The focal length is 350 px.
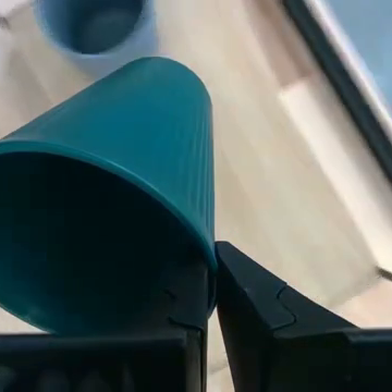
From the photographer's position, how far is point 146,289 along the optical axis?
139 millimetres

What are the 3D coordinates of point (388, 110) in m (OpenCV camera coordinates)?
(0.205, -0.091, 0.382)

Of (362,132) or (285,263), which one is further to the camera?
(362,132)

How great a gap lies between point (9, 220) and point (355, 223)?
1.154 ft

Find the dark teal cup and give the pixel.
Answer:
(83, 207)

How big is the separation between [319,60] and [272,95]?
0.083 metres

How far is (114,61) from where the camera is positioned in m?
0.271

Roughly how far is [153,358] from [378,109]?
1.342ft

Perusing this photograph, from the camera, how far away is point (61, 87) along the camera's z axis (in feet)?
1.129

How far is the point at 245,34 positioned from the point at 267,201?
187mm

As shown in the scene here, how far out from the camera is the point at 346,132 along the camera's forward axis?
388 millimetres

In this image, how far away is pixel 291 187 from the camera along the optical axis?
0.345m

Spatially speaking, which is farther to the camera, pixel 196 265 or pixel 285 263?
pixel 285 263

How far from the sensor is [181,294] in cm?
7.0

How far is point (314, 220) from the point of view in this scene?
34.5 centimetres

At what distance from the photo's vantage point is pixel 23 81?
39.1 cm

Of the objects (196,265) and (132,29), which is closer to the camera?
(196,265)

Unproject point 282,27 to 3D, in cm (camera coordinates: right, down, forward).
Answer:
(9.4, -18.4, 38.8)
